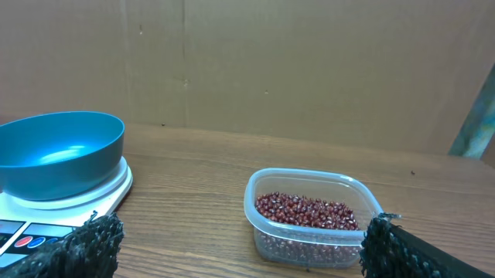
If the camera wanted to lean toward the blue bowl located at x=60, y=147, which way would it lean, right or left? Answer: Left.
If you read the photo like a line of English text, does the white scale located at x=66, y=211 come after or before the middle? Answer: Before.
